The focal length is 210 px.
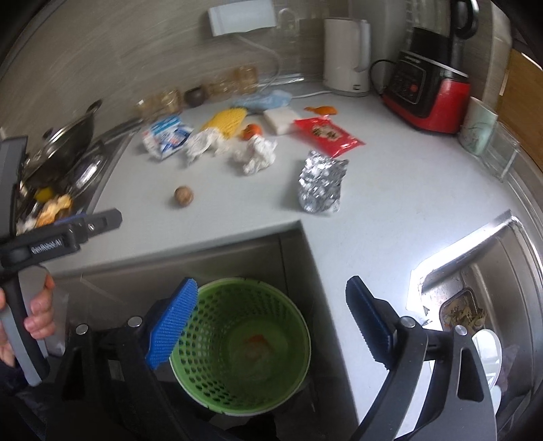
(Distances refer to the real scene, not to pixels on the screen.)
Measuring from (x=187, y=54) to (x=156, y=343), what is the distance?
752 millimetres

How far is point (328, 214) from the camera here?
10.51 inches

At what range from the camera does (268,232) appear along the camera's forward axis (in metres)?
0.272

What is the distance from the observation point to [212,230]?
0.272 metres

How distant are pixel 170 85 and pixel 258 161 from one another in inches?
21.45

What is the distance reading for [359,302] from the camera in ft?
0.300

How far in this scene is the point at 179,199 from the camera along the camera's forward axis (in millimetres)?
288

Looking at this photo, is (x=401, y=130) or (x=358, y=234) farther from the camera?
(x=401, y=130)

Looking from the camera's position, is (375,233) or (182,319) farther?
(375,233)

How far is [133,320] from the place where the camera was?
6.8 cm

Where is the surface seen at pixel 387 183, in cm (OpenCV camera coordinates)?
(18.3, -6.3, 28.9)

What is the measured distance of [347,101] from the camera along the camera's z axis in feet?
1.592

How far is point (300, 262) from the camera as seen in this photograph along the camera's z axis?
382mm

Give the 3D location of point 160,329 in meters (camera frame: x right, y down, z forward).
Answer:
(-0.046, 0.044, 0.070)

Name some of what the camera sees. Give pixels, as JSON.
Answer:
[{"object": "sink", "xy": [475, 288]}]

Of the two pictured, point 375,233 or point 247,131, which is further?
point 247,131

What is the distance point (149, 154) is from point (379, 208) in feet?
1.674

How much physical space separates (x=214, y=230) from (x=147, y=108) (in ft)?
1.901
